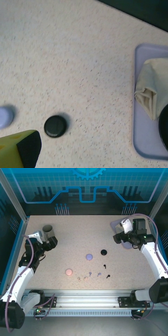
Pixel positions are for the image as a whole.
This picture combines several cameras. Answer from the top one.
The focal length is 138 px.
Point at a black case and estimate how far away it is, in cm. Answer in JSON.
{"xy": [56, 126], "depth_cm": 29.2}
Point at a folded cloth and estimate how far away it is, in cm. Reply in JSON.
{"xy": [167, 80], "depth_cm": 35.2}
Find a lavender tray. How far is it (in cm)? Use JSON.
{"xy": [150, 122], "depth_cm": 32.7}
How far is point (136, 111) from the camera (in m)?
0.333
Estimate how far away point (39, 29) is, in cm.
40.7
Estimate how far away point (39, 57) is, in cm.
37.0
